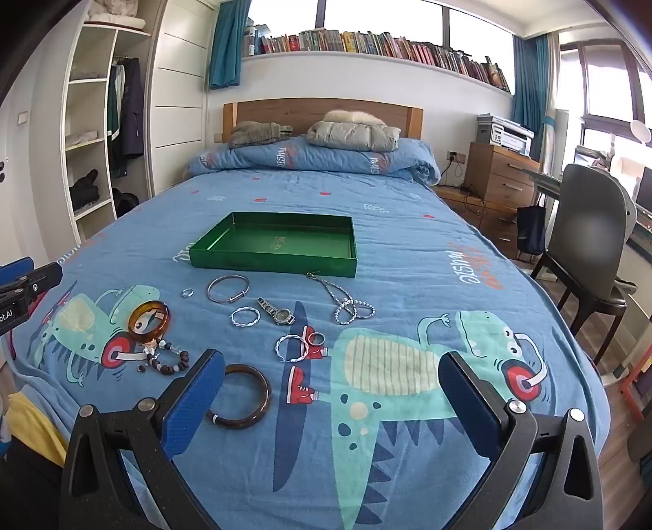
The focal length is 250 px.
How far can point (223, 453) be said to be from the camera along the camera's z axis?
0.573 feet

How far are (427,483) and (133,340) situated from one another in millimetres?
397

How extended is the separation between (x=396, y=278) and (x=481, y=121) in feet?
6.392

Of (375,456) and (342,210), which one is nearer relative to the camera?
(375,456)

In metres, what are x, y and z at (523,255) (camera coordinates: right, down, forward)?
(1.610, -0.192, 1.650)

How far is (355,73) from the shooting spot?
1.432m

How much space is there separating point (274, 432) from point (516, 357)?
12.69 inches

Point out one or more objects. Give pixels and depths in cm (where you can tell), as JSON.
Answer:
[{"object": "silver bangle", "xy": [228, 288]}, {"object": "wristwatch", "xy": [277, 312], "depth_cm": 32.9}, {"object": "green tray", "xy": [273, 261], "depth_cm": 40.3}, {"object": "chair", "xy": [591, 241]}, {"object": "bead bracelet", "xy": [165, 359]}, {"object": "amber bangle", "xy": [148, 321]}]

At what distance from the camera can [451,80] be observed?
4.468ft

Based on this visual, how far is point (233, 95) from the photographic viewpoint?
1543mm

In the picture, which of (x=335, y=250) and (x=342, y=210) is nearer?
(x=335, y=250)

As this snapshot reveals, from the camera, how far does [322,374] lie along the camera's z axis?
0.853 ft

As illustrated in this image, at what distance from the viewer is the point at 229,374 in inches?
9.75

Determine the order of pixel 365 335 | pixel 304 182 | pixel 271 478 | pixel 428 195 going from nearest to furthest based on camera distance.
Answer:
pixel 271 478 → pixel 365 335 → pixel 304 182 → pixel 428 195

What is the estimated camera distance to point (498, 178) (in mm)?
1403

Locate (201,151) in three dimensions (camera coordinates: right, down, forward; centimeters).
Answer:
(-87.4, -84.8, 136.6)

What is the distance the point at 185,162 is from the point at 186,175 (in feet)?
1.128

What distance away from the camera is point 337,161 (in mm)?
1333
